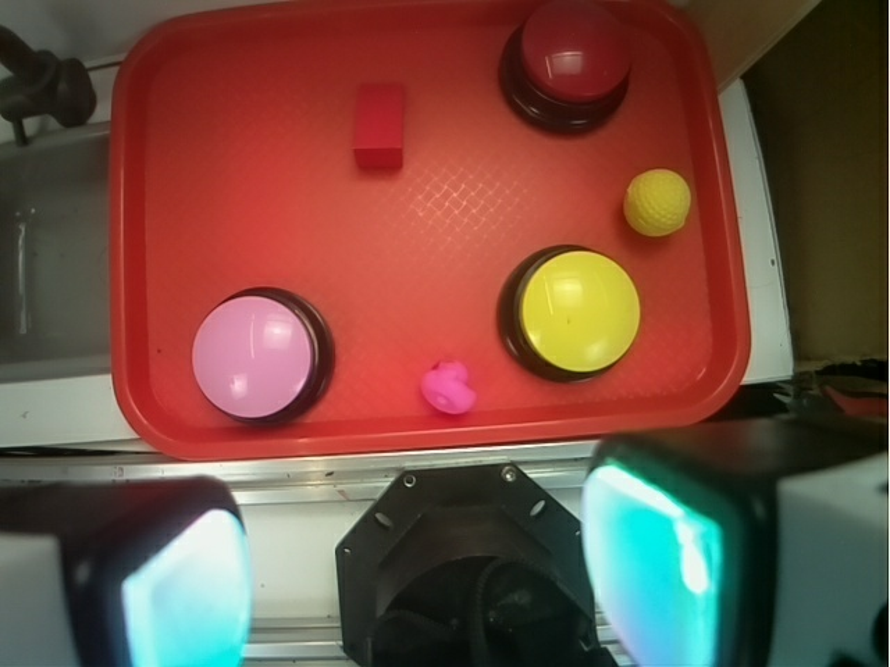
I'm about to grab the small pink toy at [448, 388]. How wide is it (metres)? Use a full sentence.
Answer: Width-wise, the small pink toy at [448, 388] comes in at 0.028 metres.
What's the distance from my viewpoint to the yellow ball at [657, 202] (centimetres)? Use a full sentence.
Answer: From where the picture was taken, the yellow ball at [657, 202] is about 26.4 centimetres away.
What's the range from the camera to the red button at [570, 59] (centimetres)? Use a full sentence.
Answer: The distance between the lens and the red button at [570, 59] is 26.4 centimetres.
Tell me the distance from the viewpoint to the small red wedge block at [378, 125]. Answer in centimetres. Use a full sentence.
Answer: The depth of the small red wedge block at [378, 125] is 27.8 centimetres.
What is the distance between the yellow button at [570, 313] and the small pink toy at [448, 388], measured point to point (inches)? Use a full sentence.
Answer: The straight-line distance between the yellow button at [570, 313] and the small pink toy at [448, 388] is 3.2 inches.
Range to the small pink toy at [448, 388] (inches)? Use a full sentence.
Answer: The distance between the lens and the small pink toy at [448, 388] is 10.7 inches.
